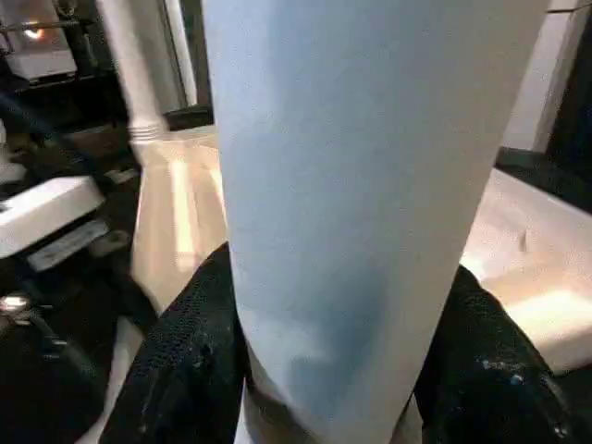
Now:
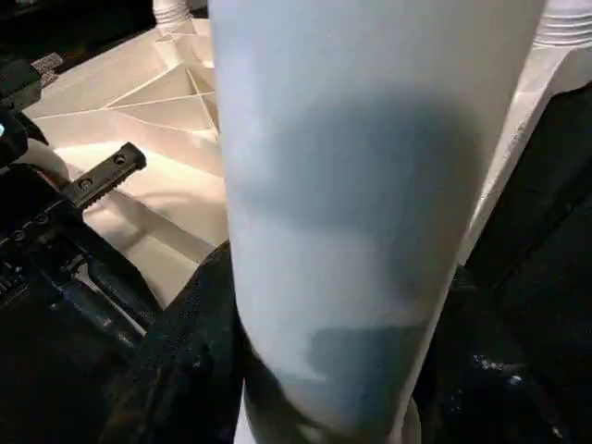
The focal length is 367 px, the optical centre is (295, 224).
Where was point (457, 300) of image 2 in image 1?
on the gripper
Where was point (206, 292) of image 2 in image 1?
on the gripper
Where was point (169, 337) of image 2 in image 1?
on the gripper
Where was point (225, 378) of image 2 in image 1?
on the gripper
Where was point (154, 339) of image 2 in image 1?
on the gripper
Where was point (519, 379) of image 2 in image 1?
on the gripper
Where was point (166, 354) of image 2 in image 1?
on the gripper
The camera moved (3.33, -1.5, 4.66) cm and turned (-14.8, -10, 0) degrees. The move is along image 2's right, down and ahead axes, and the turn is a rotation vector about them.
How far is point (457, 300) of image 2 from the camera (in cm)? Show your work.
In image 1: it moves with the camera, so can't triangulate
Depth by eye ≈ 7.6 cm
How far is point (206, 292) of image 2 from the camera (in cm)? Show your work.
In image 1: it moves with the camera, so can't triangulate
Depth by eye ≈ 7.9 cm
